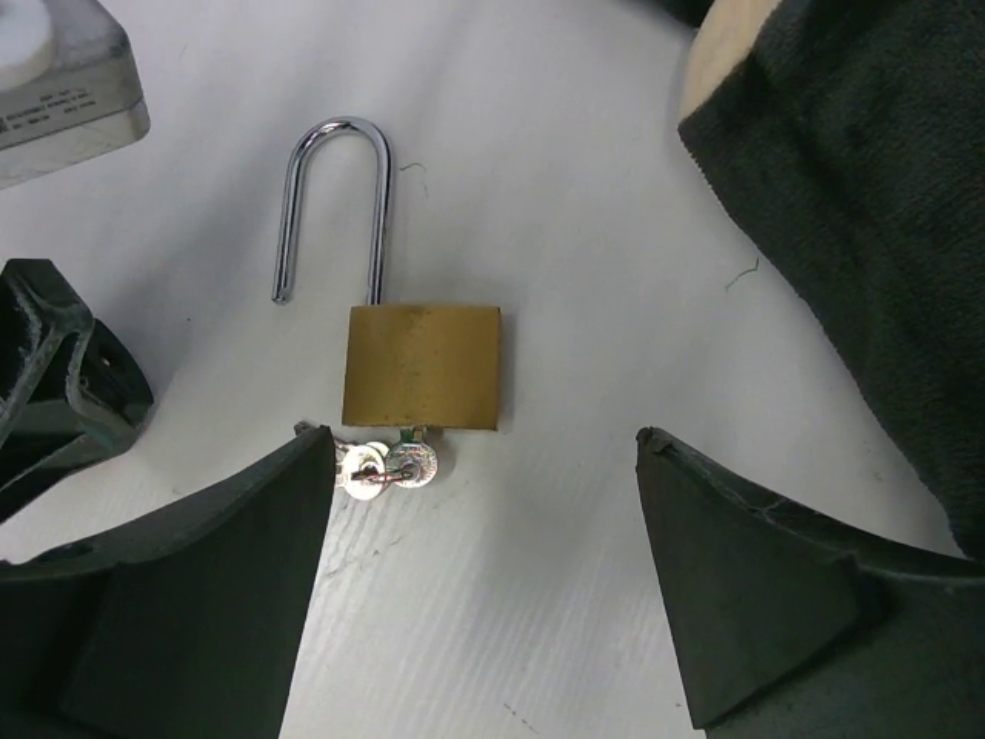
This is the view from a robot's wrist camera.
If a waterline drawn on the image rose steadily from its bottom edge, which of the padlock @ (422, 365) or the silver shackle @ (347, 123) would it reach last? The silver shackle
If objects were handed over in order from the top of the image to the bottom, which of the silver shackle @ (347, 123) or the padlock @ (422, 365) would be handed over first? The silver shackle
